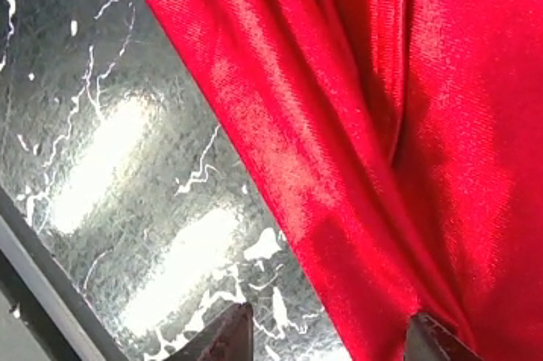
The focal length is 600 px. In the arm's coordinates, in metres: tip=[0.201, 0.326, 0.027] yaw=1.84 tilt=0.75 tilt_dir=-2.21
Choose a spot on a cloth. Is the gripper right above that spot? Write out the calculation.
Cloth: pixel (511, 102)
Where the gripper would land: (332, 317)
Error right in the image: about 0.039 m
Error up in the image: about 0.055 m
Image right, in the arm's axes = (cos(yaw), sin(yaw)) = (cos(1.84), sin(1.84)) = (-0.266, 0.964)
Image up, in the arm's axes = (-sin(yaw), cos(yaw)) = (-0.964, -0.266)
Move = error right * image right + error up * image up = 0.039 * (-0.266, 0.964) + 0.055 * (-0.964, -0.266) = (-0.063, 0.023) m
Goal = tip + move = (0.201, 0.326) + (-0.063, 0.023) = (0.138, 0.349) m
Distance to move = sqrt((-0.063)^2 + 0.023^2) = 0.067 m
Lined up (within 0.02 m)? 0.067 >= 0.02, so no
